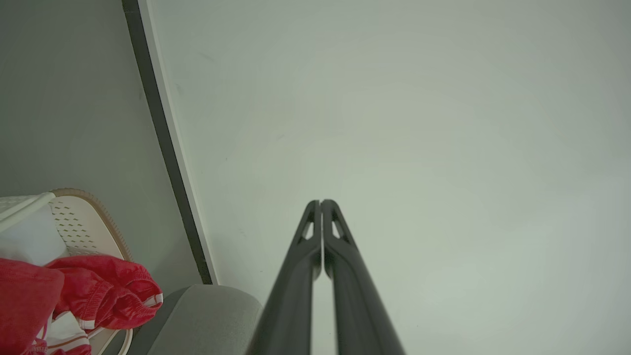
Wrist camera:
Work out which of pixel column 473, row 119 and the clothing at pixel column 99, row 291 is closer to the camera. The clothing at pixel column 99, row 291
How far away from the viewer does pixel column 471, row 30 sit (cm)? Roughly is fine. 55 centimetres
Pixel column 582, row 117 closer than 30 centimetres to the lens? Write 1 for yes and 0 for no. 0
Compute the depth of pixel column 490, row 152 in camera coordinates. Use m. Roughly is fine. 0.69 metres
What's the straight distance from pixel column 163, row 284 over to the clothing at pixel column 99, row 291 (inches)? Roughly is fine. 16 inches
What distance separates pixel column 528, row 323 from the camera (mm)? 1036 millimetres
